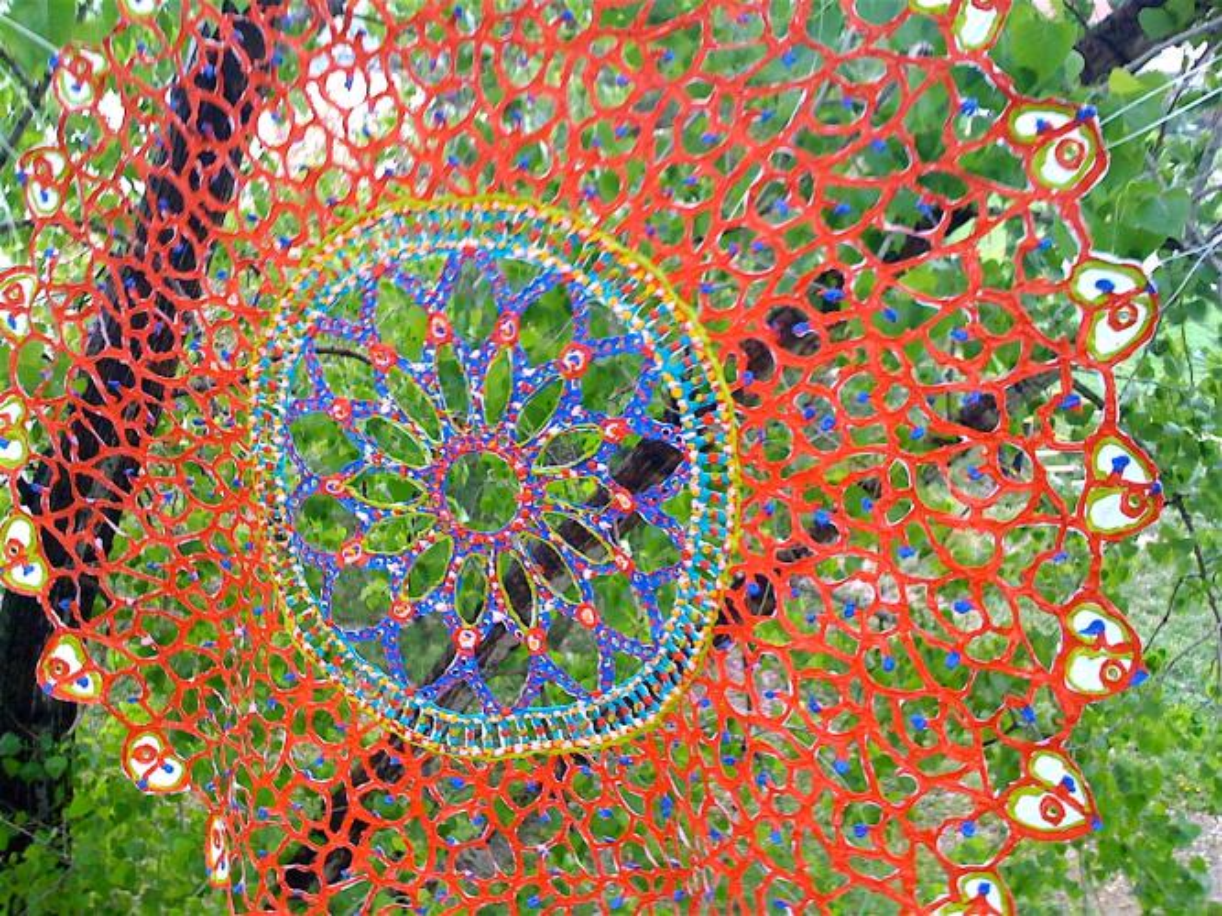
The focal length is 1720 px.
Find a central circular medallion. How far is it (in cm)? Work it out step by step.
Position in the image: (497, 475)
Endpoints: (420, 206), (568, 744)
Size in pixels = sqrt((568 - 420)^2 + (744 - 206)^2) = 558 px
Actual size: about 24.4 cm
Distance from the camera = focal length * actual size / size in pixels = 1720 * 24.4 / 558 = 75.2 cm
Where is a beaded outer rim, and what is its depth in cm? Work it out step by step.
Position in the image: (698, 546)
Endpoints: (385, 206), (594, 744)
Size in pixels = sqrt((594 - 385)^2 + (744 - 206)^2) = 577 px
Actual size: about 25.1 cm
Distance from the camera = focal length * actual size / size in pixels = 1720 * 25.1 / 577 = 74.8 cm
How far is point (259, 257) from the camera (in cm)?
74.9
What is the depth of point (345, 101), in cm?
72.7
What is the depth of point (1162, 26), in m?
0.73
